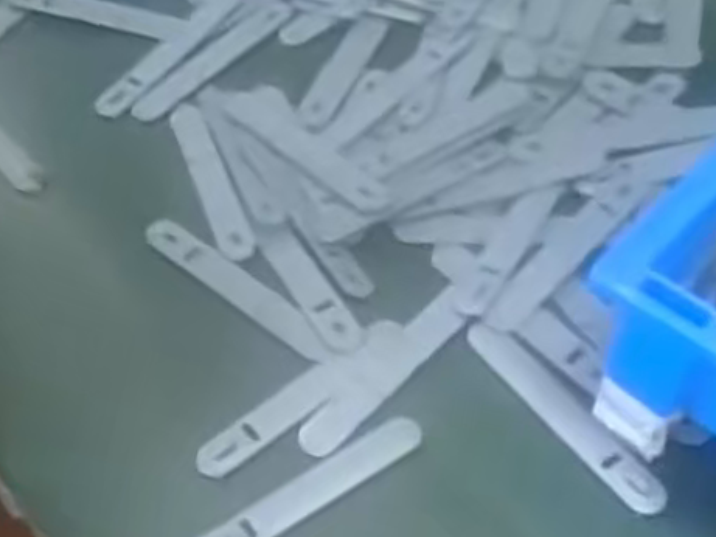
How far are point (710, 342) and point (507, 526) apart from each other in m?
0.104

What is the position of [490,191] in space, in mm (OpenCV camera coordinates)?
(54, -31, 478)

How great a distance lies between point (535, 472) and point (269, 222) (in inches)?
5.68

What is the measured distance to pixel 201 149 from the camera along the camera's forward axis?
49.3 centimetres

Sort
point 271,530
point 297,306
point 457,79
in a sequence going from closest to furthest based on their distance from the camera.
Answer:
point 271,530 → point 297,306 → point 457,79

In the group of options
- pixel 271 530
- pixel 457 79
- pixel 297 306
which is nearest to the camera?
pixel 271 530

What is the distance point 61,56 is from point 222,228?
0.134 meters

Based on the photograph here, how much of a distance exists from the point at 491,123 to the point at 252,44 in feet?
0.389

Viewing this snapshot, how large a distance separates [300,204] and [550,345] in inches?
4.53

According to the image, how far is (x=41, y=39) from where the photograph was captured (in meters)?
0.540

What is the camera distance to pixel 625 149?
487 millimetres

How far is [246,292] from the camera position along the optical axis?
17.71 inches

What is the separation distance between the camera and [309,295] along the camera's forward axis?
1.473 ft

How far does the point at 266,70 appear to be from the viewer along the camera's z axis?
0.522 metres

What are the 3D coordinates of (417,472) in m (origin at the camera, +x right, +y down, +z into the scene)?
(0.021, 0.074, 0.414)

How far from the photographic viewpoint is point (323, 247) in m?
0.461

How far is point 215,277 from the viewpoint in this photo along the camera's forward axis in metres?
0.455

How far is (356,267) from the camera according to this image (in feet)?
1.501

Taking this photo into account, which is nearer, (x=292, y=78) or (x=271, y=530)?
(x=271, y=530)

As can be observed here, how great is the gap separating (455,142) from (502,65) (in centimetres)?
4.9

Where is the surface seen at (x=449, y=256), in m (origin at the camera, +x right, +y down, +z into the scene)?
(0.036, -0.004, 0.460)

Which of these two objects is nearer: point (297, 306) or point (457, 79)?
point (297, 306)

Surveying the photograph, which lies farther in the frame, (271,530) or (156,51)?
(156,51)
